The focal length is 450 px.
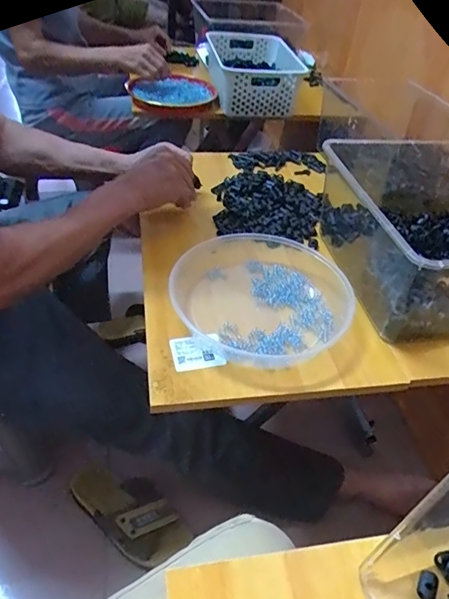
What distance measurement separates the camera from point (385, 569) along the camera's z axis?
380mm

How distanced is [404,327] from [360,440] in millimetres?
517

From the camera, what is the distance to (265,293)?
624mm

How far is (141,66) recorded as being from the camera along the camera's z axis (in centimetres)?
119.4

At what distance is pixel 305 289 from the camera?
63.5cm

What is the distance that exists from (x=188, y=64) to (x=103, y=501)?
1.367m

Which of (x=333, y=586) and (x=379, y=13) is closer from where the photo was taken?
(x=333, y=586)

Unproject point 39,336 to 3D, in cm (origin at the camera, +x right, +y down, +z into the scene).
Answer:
(-29.3, 5.9, 71.8)

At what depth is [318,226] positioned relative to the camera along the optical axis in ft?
2.507

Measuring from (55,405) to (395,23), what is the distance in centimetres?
118.4

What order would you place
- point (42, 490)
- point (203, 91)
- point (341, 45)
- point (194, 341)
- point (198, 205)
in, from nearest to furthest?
point (194, 341) → point (198, 205) → point (42, 490) → point (203, 91) → point (341, 45)

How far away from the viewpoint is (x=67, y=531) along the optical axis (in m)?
0.913

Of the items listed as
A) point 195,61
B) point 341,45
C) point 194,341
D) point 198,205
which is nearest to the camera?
point 194,341

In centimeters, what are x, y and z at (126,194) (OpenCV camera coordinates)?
(-14.8, -15.9, 68.5)

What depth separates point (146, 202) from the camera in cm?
72.4

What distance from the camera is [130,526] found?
2.663 feet

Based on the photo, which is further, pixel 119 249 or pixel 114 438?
pixel 119 249

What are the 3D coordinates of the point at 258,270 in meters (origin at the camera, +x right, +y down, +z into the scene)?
(0.050, -0.042, 0.666)

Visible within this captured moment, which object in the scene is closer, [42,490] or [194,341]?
[194,341]

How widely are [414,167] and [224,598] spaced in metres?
0.738

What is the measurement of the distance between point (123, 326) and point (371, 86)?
2.995 ft

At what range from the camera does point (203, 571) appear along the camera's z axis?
1.201 ft

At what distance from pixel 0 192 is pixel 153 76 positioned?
1.645 ft
